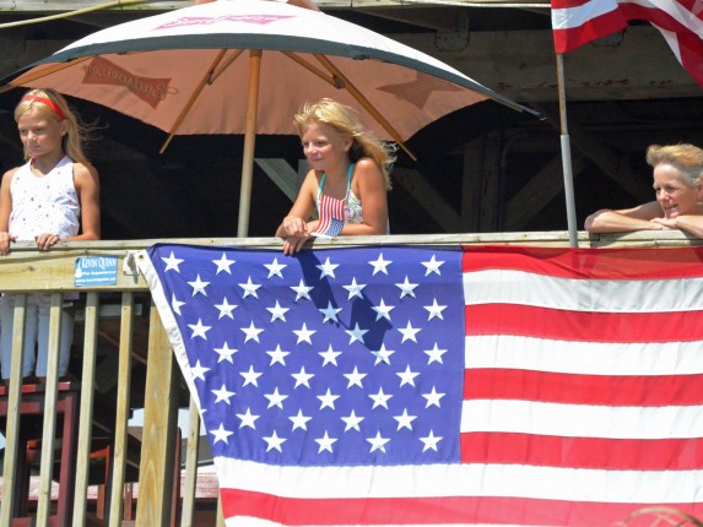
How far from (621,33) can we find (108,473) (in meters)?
5.99

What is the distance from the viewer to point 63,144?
16.1 meters

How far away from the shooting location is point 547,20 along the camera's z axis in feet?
66.4

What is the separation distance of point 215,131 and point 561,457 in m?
4.78

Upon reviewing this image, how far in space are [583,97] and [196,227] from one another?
9567mm

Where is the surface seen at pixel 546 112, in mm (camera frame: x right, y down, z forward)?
(1255, -975, 22551)

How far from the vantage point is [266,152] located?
712 inches

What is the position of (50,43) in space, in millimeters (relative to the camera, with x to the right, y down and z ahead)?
(-1849, -1354, 21541)

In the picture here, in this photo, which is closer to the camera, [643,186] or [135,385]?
[135,385]

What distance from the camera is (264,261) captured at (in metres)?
14.4

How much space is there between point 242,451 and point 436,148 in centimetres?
394

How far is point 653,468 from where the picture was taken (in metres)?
13.7

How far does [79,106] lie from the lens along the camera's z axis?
17.7 m

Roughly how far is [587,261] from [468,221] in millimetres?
9755

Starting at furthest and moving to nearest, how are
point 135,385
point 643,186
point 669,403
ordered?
1. point 643,186
2. point 135,385
3. point 669,403

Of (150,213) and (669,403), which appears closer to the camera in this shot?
(669,403)

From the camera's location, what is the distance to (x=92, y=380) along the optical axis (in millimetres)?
14575

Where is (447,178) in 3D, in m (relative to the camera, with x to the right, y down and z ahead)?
(0.75, -0.67, 27.44)

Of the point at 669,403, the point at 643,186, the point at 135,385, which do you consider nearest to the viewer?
the point at 669,403

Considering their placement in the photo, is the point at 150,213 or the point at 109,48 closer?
the point at 109,48

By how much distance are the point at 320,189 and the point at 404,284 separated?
123cm

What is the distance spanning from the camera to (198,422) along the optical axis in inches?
580

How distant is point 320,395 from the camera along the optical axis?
559 inches
